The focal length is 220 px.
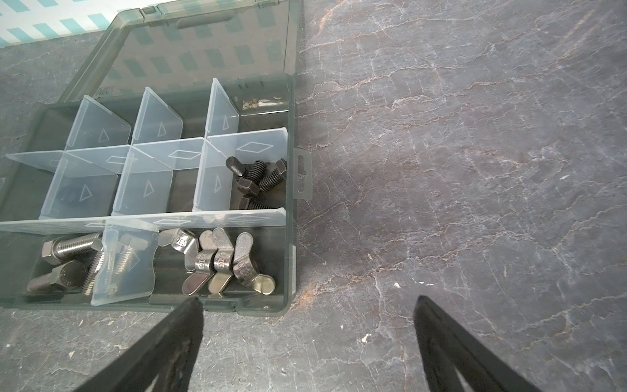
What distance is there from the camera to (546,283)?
0.563 ft

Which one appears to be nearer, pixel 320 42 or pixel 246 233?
pixel 246 233

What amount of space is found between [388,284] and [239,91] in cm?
22.4

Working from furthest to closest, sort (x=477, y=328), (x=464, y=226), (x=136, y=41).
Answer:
1. (x=136, y=41)
2. (x=464, y=226)
3. (x=477, y=328)

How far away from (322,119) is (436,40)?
6.58 inches

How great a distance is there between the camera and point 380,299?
184mm

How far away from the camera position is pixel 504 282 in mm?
176

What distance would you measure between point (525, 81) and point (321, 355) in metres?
0.32

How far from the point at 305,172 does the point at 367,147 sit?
0.08 metres

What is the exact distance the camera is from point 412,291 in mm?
183

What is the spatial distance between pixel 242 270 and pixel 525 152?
278 millimetres

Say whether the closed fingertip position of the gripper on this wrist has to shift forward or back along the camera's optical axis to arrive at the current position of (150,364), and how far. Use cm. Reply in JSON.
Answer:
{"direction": "back", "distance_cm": 2.8}

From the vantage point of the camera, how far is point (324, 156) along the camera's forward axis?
234mm

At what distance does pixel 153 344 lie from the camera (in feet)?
0.22

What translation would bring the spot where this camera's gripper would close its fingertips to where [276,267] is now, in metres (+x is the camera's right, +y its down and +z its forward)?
(-0.028, 0.018, 0.107)

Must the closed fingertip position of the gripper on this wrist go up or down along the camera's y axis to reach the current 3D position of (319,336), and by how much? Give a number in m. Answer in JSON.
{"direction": "down", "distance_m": 0.065}

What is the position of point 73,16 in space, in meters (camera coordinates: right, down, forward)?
(-0.421, -0.287, 0.392)

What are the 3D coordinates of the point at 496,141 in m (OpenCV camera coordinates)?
(0.183, -0.041, 0.213)

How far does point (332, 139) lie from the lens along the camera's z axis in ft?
0.78

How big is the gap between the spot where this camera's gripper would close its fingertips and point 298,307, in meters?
0.11

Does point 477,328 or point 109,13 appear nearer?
point 477,328

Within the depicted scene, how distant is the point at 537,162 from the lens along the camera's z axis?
202 mm

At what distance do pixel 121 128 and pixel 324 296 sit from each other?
11.66 inches

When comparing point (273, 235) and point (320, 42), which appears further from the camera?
point (320, 42)

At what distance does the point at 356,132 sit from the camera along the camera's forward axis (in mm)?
237

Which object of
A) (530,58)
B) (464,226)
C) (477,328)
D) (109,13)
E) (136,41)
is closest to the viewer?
(477,328)

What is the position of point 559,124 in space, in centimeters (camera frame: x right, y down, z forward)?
(24.1, -5.6, 21.0)
